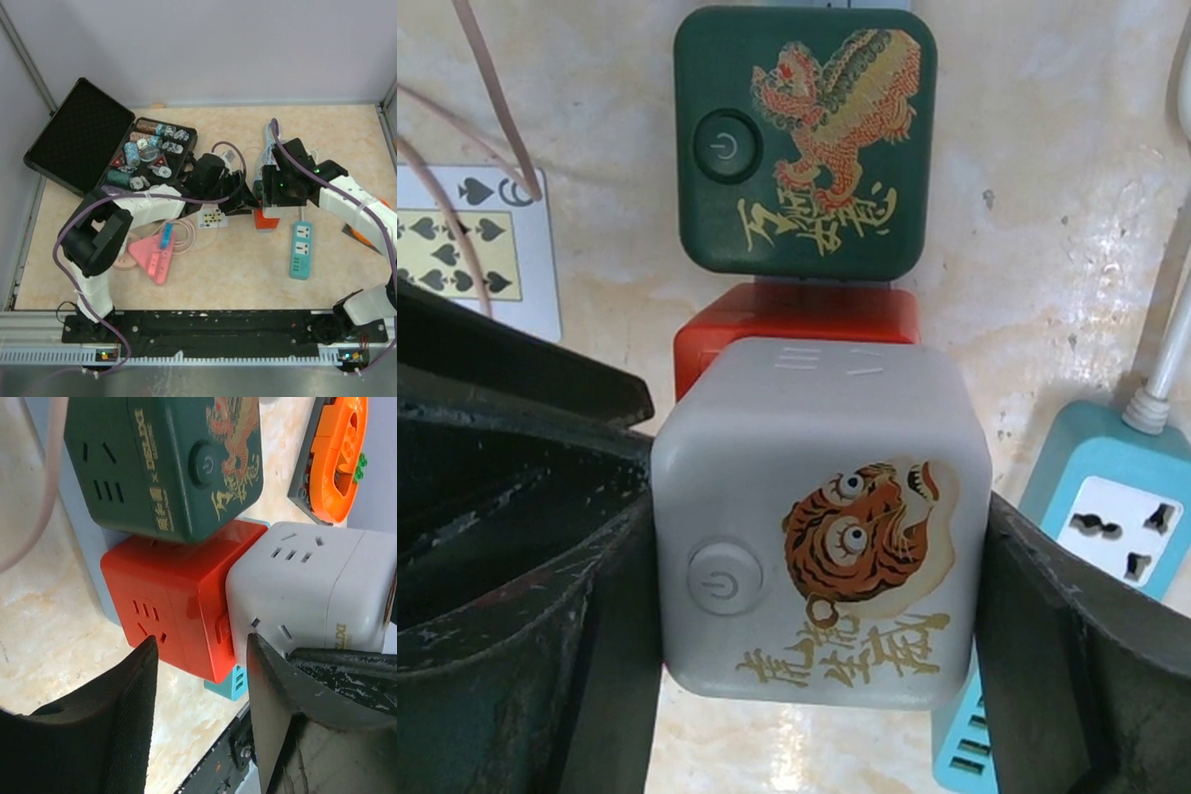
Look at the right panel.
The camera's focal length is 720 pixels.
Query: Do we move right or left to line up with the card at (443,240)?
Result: Left
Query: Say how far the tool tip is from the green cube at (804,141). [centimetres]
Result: Approximately 8 centimetres
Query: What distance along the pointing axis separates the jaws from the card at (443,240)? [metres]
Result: Approximately 0.13 metres
